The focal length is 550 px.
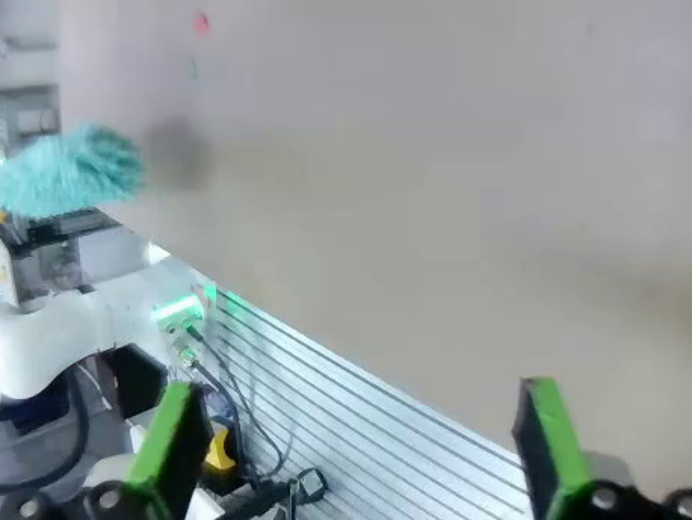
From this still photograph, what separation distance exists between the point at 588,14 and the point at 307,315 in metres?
0.352

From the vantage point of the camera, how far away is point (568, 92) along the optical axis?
0.285 metres

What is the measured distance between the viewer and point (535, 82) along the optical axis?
0.978 ft

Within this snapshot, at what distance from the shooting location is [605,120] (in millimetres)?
274

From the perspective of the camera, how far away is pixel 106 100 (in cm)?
71.9

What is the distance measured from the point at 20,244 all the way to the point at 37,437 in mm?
1770

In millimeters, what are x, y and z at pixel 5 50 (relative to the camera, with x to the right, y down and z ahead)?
(-1288, -786, 1680)

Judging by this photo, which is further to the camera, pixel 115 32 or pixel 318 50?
pixel 115 32

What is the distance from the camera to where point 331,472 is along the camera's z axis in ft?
2.599

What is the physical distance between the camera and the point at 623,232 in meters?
0.284

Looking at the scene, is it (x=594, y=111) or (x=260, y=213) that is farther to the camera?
(x=260, y=213)

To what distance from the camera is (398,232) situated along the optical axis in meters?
0.404

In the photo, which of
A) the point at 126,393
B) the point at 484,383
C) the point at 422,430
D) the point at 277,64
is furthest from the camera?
the point at 126,393

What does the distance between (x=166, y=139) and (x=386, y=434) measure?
0.459 meters

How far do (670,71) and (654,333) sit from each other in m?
0.147

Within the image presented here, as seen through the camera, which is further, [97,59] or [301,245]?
[97,59]

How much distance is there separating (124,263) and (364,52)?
1.991 meters

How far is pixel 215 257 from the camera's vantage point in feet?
1.961

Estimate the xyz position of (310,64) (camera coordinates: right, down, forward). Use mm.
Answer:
(-28, -158, 423)

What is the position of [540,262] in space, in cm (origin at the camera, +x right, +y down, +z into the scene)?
(12.1, 0.2, 32.7)

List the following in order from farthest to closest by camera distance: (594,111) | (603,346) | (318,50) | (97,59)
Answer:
(97,59) → (318,50) → (603,346) → (594,111)

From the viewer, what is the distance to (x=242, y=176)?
52.4 centimetres

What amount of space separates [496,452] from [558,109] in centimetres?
40.8
